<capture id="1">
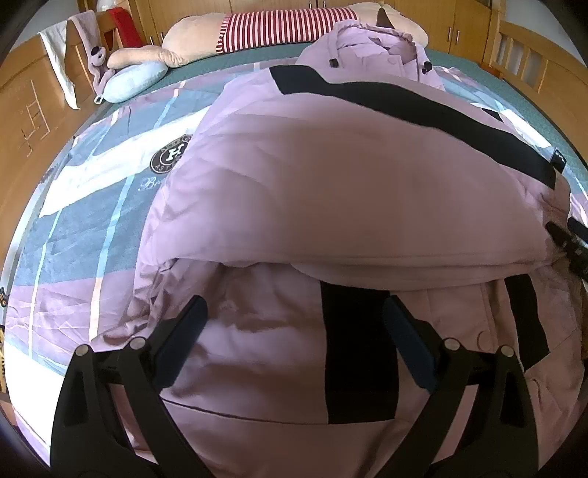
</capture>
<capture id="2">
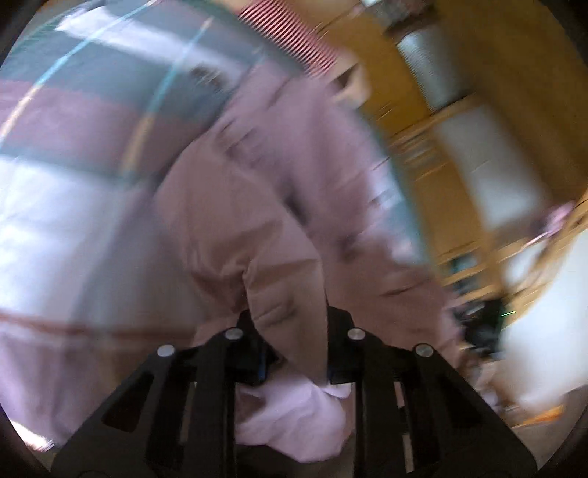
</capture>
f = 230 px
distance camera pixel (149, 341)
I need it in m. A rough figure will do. The depth is 0.14 meters.
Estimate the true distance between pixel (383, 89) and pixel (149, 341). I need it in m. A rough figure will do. Just about 1.64 meters.
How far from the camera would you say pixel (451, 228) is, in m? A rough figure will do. Its depth is about 1.21 meters.
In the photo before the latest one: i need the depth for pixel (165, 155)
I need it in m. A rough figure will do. The depth is 0.25 meters.
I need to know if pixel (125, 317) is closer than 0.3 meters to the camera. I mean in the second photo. yes
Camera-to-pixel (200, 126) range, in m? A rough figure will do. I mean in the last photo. Depth: 0.27 meters.
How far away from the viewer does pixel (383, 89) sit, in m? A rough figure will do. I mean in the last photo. Depth: 1.19 meters.
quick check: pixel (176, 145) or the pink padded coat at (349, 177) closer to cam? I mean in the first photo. The pink padded coat at (349, 177) is the nearer one.
